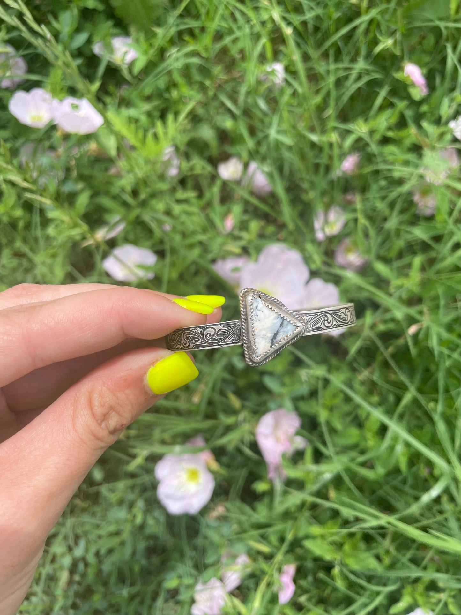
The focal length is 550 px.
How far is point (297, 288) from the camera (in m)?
0.241
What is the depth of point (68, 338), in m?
0.178
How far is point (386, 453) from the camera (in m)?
0.214
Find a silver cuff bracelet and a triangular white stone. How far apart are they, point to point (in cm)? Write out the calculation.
Silver cuff bracelet: pixel (262, 327), depth ≈ 16.8 cm
Triangular white stone: pixel (267, 326), depth ≈ 16.9 cm
Difference in the image plane ≈ 0.2 cm
Depth difference = 16.9 - 16.8 = 0.1 cm
Total distance = sqrt(difference in the image plane^2 + depth difference^2) = sqrt(0.2^2 + 0.1^2) = 0.2 cm
